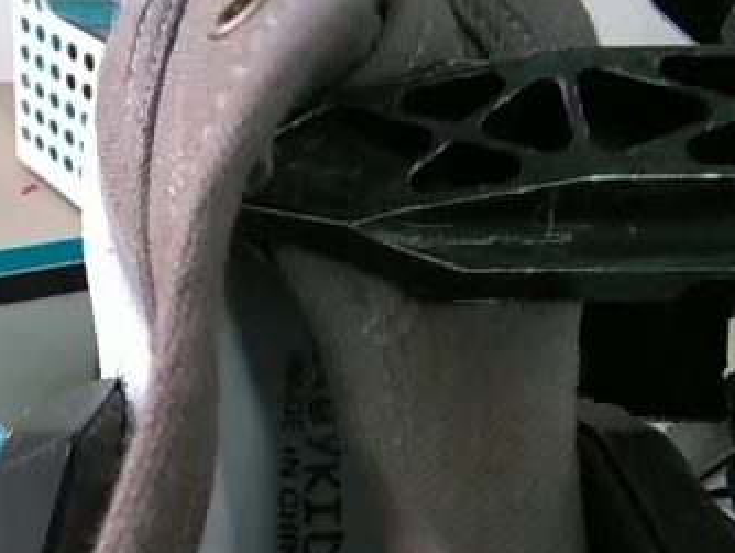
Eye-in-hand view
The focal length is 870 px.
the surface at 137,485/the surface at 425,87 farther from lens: the surface at 425,87
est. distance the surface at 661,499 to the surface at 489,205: 2.9 cm
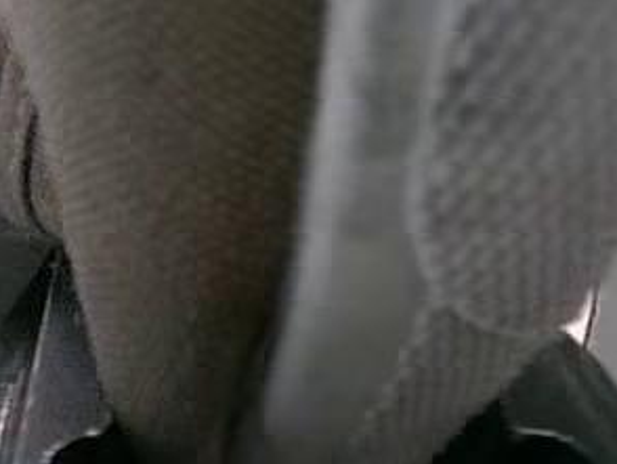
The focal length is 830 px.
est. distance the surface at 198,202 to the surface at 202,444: 1.9 cm
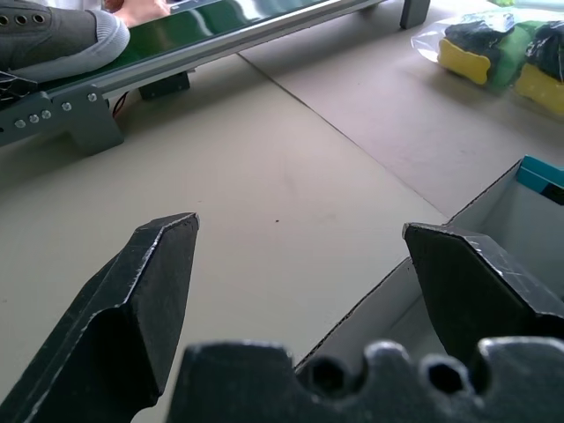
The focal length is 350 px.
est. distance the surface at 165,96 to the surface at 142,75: 8.8 cm
